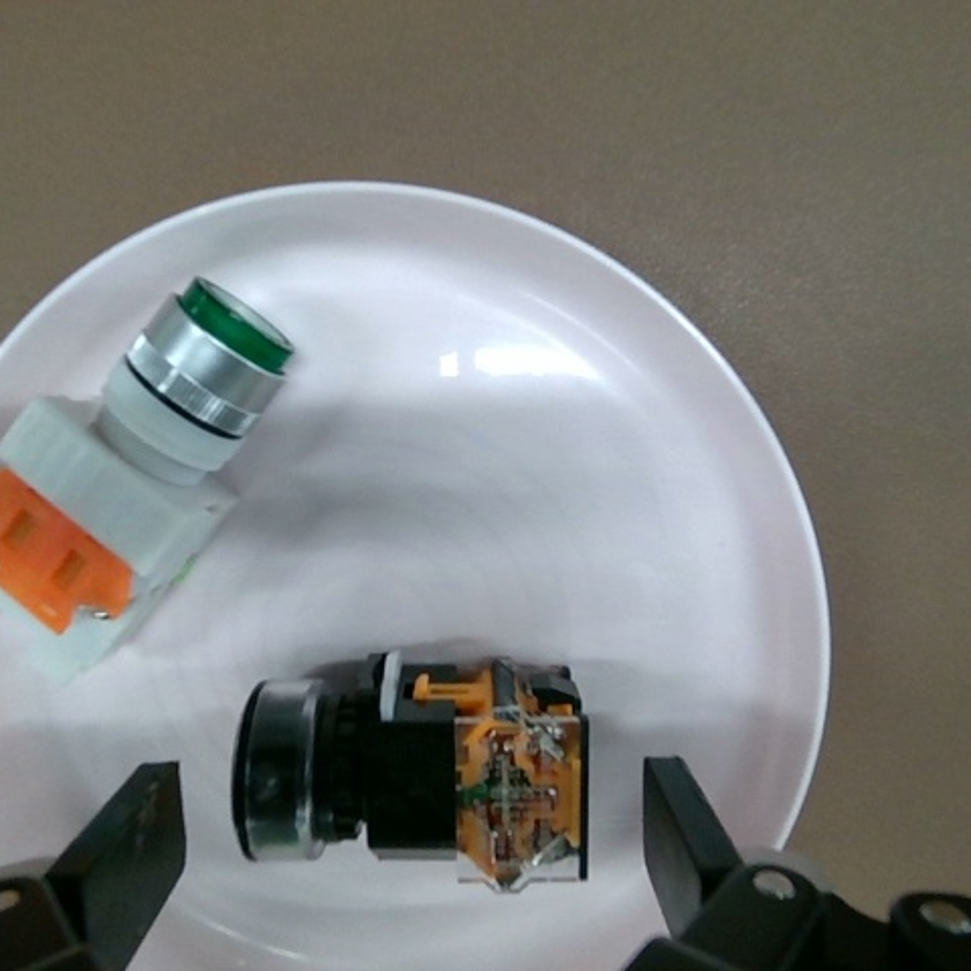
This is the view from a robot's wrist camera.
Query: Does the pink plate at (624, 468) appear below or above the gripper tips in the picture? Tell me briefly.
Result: In the picture, the pink plate at (624, 468) is above the gripper tips.
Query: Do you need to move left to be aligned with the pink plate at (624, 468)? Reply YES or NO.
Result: NO
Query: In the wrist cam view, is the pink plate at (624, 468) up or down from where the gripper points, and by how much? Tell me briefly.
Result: Roughly 2.5 inches up.
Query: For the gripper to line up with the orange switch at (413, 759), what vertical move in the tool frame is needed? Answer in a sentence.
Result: Jog 0.4 inches up.
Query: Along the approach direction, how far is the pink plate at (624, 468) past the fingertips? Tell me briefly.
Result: 0.2 inches in the pointing direction.
